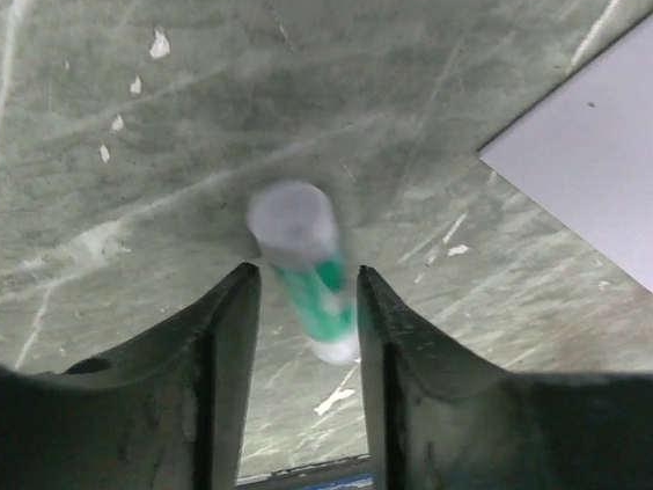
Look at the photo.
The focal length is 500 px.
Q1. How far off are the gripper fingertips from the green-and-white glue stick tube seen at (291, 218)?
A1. 2.6 cm

